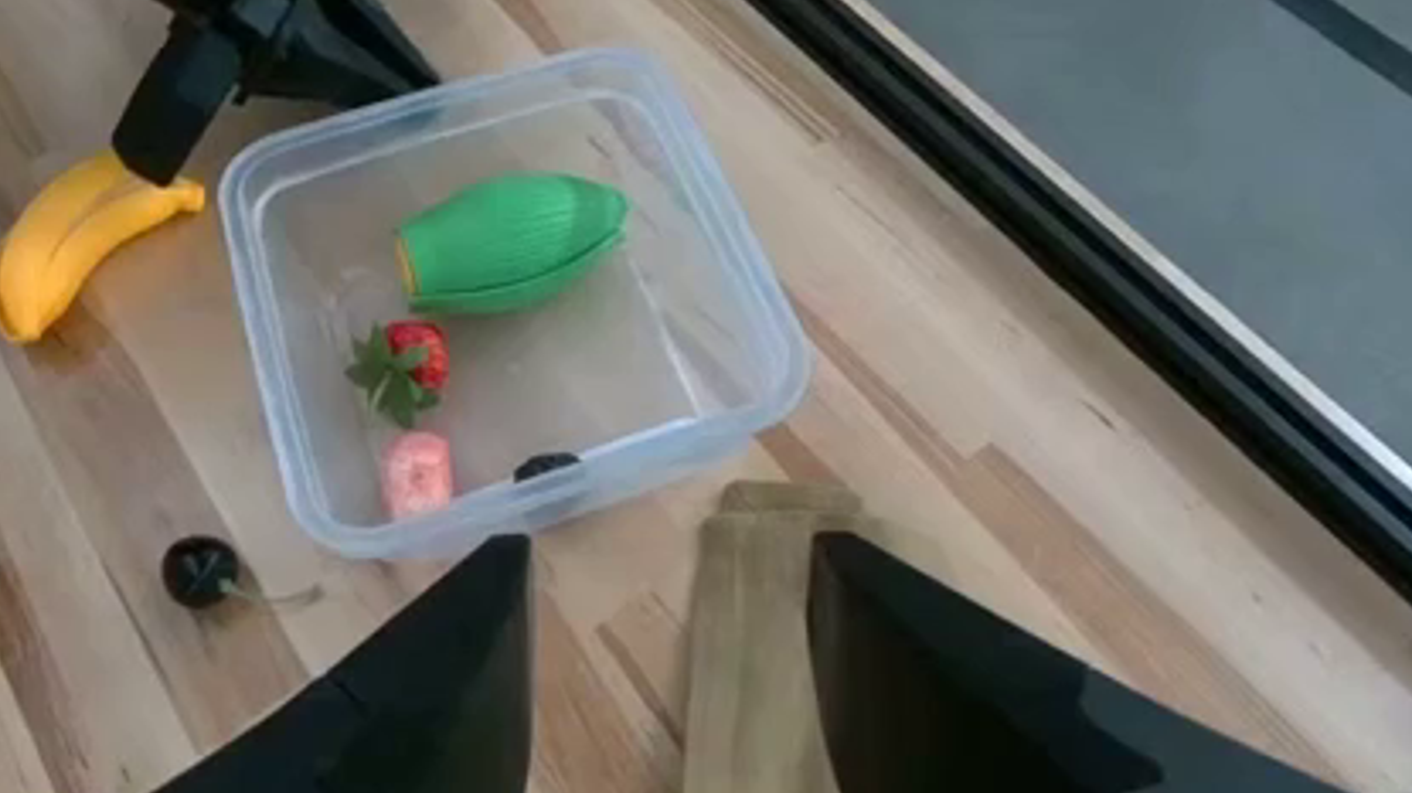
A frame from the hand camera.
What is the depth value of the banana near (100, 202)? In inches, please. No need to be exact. About 17 inches
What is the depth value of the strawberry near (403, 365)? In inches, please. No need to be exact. About 16 inches
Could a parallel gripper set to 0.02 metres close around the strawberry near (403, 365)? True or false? False
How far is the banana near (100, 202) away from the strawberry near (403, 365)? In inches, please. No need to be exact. About 6 inches
